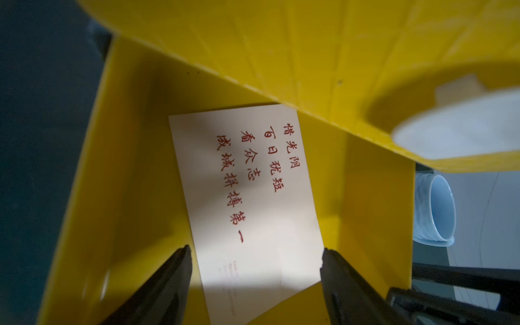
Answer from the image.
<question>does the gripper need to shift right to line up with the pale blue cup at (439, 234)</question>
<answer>Yes.</answer>
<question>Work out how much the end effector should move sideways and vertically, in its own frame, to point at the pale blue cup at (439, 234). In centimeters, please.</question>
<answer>Go 27.0 centimeters to the right and 12.7 centimeters down.</answer>
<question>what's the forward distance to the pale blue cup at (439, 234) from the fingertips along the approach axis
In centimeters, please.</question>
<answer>Something like 13.0 centimeters.</answer>
